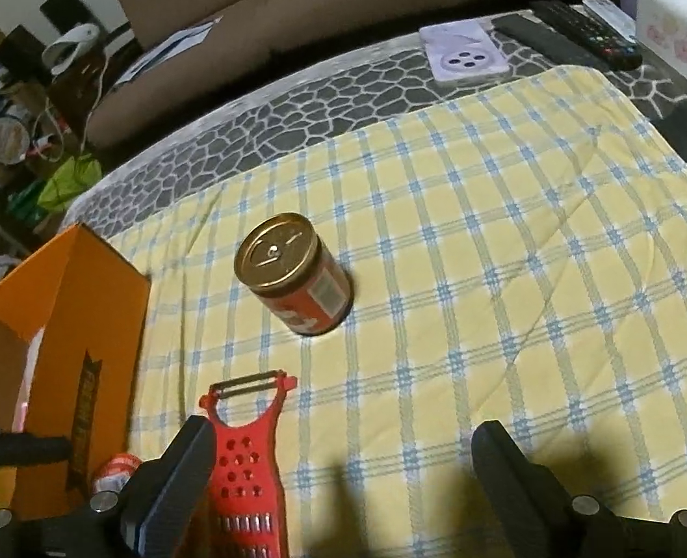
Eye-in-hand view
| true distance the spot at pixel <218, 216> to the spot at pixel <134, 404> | 7.0 inches |
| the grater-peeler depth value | 7.2 inches |
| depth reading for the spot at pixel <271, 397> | 8.9 inches |
